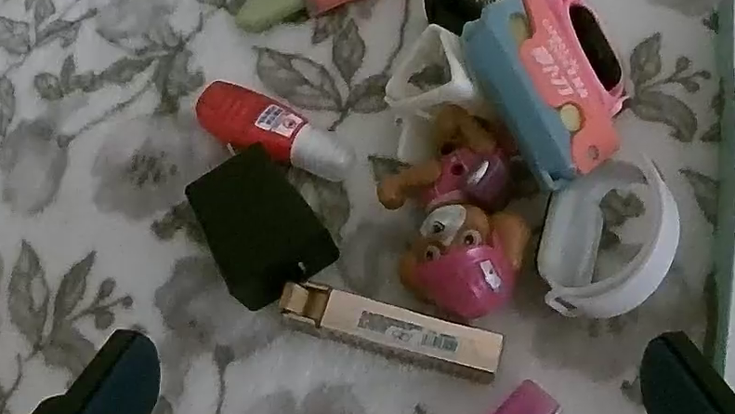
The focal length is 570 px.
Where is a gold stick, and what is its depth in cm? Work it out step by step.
Location: (392, 331)
Edges: (280, 299), (500, 361)
Size in the image = sqrt((500 - 280)^2 + (361 - 299)^2) = 229 px
Real size: about 8.1 cm
Depth = focal length * real size / size in the image = 570 * 8.1 / 229 = 20.2 cm
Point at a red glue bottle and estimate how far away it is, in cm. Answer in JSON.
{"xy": [271, 129], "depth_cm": 23.3}
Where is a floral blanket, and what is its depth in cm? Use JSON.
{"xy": [28, 55], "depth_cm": 29.3}
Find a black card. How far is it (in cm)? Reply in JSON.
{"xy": [262, 230], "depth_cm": 20.4}
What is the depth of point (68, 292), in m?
0.23
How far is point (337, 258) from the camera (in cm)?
22.3
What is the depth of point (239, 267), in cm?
19.7
